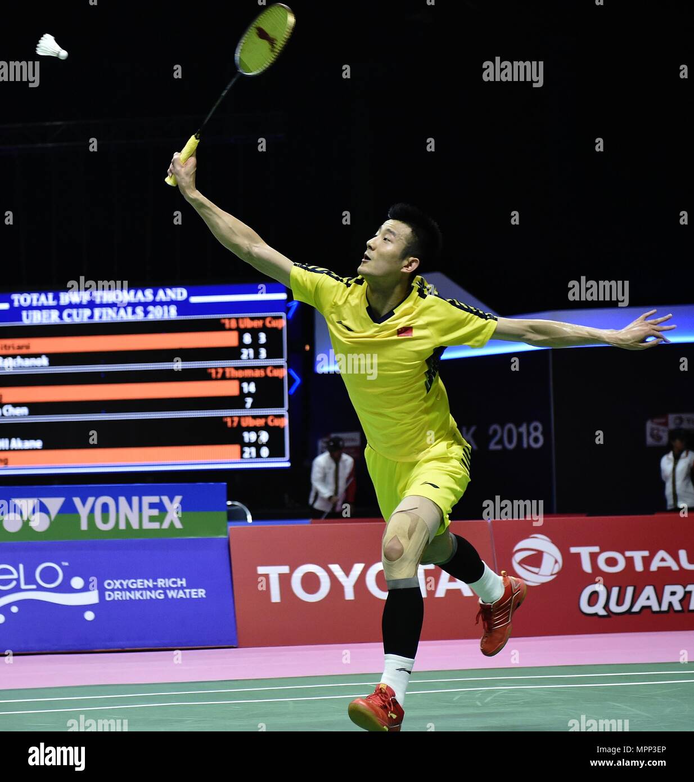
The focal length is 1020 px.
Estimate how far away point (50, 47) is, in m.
7.53
